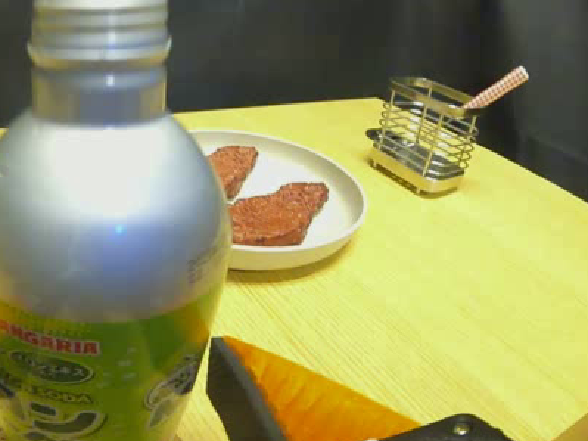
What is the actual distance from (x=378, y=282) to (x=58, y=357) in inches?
9.01

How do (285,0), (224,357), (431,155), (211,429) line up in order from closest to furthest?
1. (224,357)
2. (211,429)
3. (431,155)
4. (285,0)

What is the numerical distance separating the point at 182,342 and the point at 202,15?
564mm

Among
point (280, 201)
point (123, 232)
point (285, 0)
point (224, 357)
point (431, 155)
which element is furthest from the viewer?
point (285, 0)

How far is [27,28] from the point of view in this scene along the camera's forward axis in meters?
0.406

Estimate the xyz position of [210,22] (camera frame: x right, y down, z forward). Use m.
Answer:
(-0.092, -0.286, 0.564)

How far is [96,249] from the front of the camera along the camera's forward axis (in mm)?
72

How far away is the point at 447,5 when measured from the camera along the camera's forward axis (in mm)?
872

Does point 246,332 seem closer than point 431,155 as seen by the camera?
Yes

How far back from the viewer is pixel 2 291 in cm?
7.2

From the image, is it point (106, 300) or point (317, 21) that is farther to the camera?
point (317, 21)

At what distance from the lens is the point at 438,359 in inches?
9.34

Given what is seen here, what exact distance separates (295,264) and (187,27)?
0.421 metres

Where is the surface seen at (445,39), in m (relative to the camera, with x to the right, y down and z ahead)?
(0.349, -0.396, 0.914)

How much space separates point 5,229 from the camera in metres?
0.070

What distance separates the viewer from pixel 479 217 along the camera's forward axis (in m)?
0.402

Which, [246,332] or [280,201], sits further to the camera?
[280,201]

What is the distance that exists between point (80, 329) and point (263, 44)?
0.637m

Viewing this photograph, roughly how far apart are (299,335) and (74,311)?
0.174 meters

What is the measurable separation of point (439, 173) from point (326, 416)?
1.218ft

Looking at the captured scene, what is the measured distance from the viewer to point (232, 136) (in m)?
0.394

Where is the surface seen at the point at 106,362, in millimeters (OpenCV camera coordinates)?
(-33, 31, 83)

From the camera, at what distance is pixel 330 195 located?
0.366 meters
